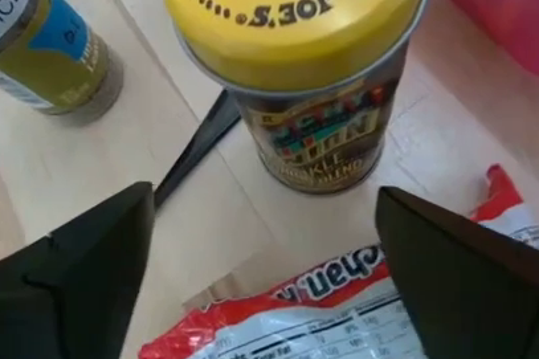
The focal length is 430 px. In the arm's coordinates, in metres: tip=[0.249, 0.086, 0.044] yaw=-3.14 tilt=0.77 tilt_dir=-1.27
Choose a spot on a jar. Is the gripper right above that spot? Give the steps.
Jar: at (313, 47)
Where the gripper would land: (297, 233)
Error right in the picture ≈ 0.017 m
Error up in the picture ≈ 0.014 m
Picture right, in the arm's axes = (cos(yaw), sin(yaw)) = (cos(-3.14), sin(-3.14)) = (-1.000, -0.002)
Picture up, in the arm's axes = (-sin(yaw), cos(yaw)) = (0.002, -1.000)
Move = error right × picture right + error up × picture up = 0.017 × (-1.000, -0.002) + 0.014 × (0.002, -1.000) = (-0.017, -0.014) m
New position = tip + move = (0.249, 0.086) + (-0.017, -0.014) = (0.232, 0.072) m
Distance to move = √((-0.017)² + (-0.014)²) = 0.022 m
Lined up (within 0.02 m)? 0.022 ≥ 0.02, so no
